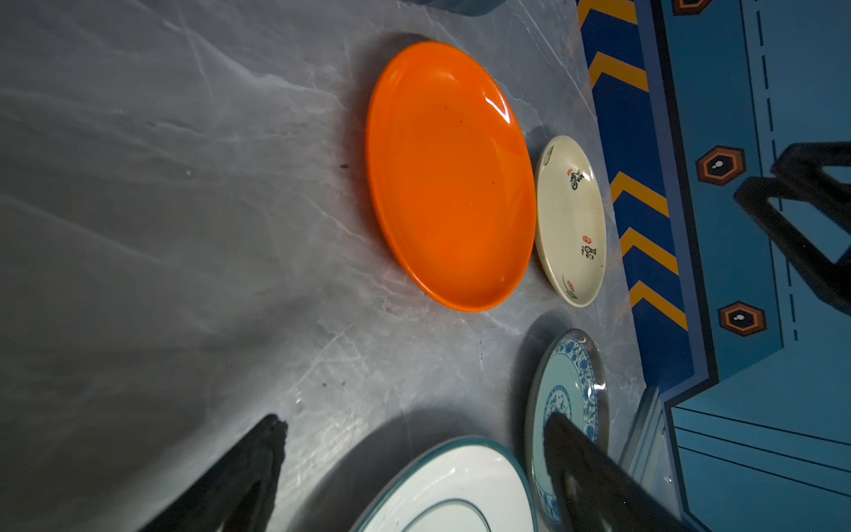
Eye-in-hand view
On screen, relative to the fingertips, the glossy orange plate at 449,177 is higher.
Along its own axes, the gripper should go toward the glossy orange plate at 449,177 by 2 centimetres right and 5 centimetres up.
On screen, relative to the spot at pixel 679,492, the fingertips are higher.
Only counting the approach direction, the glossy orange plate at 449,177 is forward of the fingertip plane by 14 centimetres.
